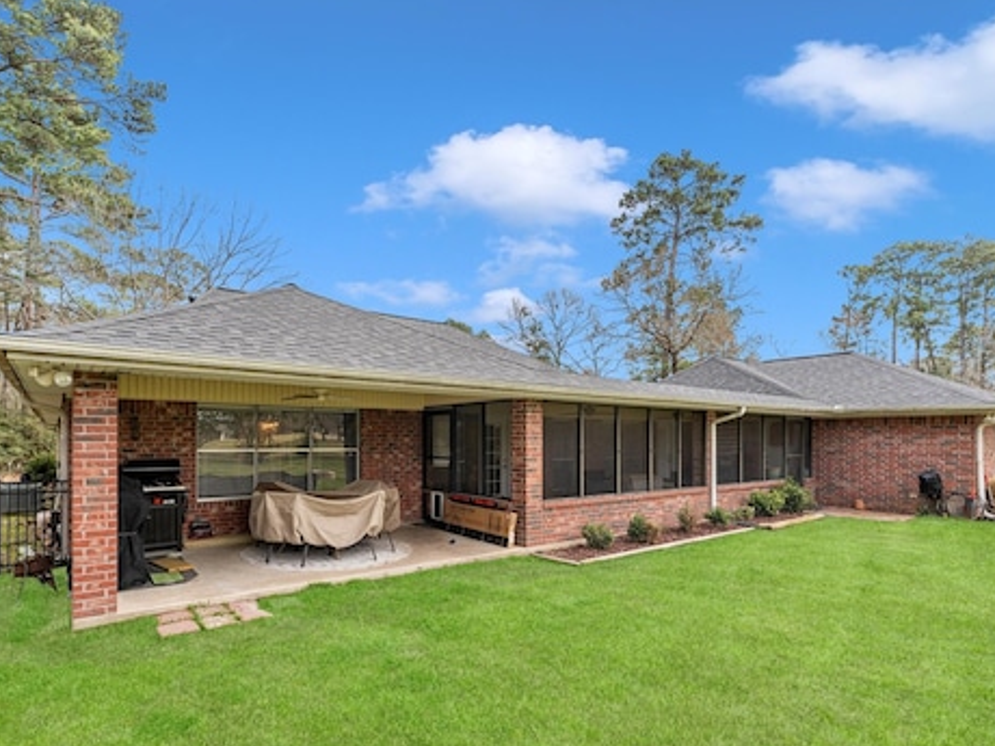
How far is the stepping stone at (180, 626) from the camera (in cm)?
501.6
